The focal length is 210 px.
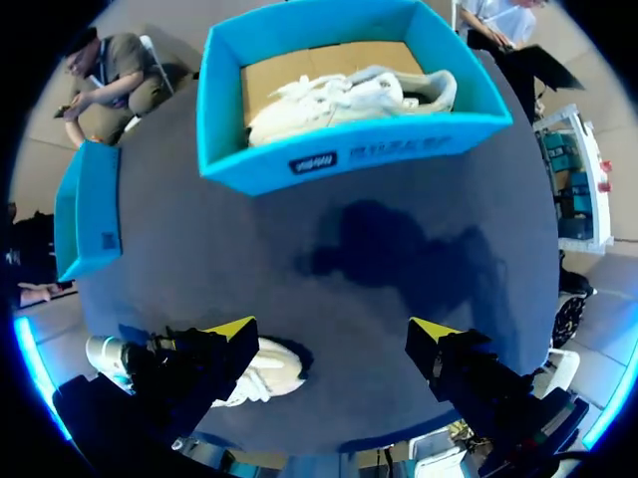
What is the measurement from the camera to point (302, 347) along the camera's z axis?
0.32 m

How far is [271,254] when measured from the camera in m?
0.31

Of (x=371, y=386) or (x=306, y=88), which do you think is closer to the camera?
(x=306, y=88)

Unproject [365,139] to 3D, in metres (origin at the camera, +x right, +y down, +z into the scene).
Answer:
(0.032, -0.106, 0.191)

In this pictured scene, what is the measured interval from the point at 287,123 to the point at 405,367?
17.00 inches

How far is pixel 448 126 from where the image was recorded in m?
0.18

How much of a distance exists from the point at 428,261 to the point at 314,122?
0.852 feet

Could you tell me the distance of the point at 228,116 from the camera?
0.755 feet

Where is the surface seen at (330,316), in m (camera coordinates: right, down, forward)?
(-0.004, 0.111, 0.316)

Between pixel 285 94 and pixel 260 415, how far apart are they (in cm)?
60.4

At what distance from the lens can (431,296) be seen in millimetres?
313

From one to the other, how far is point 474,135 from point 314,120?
0.705 ft

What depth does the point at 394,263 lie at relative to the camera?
0.31 metres

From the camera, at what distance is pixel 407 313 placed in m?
0.32

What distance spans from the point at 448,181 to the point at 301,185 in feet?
0.78

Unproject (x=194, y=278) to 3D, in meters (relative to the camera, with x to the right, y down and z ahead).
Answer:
(-0.248, 0.060, 0.315)

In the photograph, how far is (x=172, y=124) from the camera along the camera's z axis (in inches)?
11.63

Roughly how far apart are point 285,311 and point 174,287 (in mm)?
232

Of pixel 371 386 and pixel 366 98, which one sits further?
pixel 371 386

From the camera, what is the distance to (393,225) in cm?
30.6

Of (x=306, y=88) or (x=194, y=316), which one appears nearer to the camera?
(x=306, y=88)
